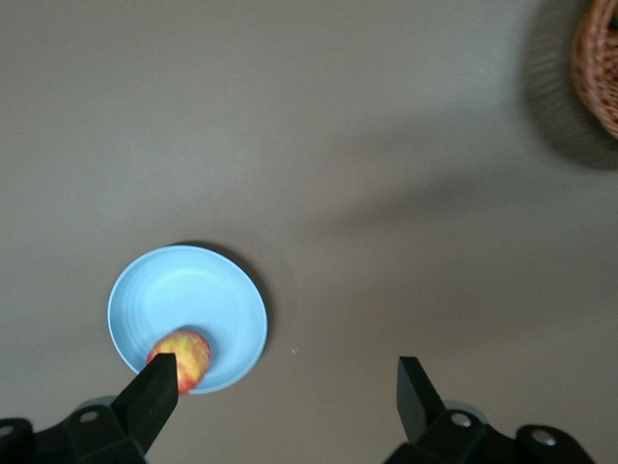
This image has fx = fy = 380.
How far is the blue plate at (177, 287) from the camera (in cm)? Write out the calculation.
Actual size ≈ 19.8 cm
Edges: (112, 289), (263, 344)
Apparent size = √((263 - 112)² + (344 - 289)²) = 161 px
Depth = focal length · actual size / apparent size = 380 · 19.8 / 161 = 46.7 cm
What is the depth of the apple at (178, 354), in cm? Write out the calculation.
Actual size ≈ 6.7 cm
Edges: (162, 338), (202, 376)
Apparent size = √((202 - 162)² + (376 - 338)²) = 55 px
Depth = focal length · actual size / apparent size = 380 · 6.7 / 55 = 46.3 cm
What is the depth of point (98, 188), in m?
0.456
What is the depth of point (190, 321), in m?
0.489
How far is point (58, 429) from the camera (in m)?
0.105
